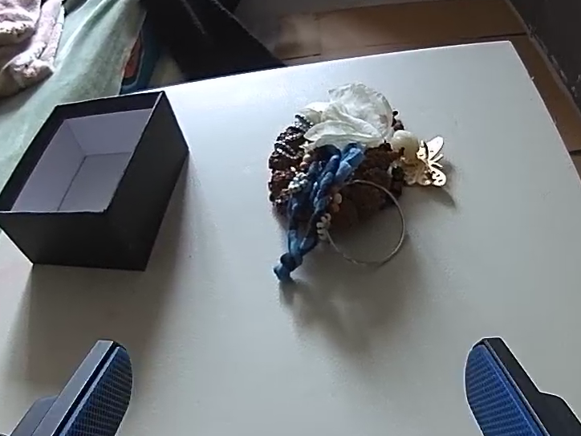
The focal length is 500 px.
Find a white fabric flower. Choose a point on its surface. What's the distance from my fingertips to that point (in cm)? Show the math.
Where the fingertips would meet: pixel (301, 351), depth ≈ 12.9 cm
White fabric flower: pixel (359, 112), depth ≈ 31.4 cm
Ahead = object depth - fingertip depth = 31.4 - 12.9 = 18.5 cm
Right of the fingertips ≈ 3.9 cm
Down from the fingertips ≈ -10.2 cm
Total distance = √(ahead² + right² + down²) = √(18.5² + 3.9² + (-10.2)²) = 21.5 cm
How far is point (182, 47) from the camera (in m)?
0.823
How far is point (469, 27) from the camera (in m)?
1.169
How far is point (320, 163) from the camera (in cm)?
28.5
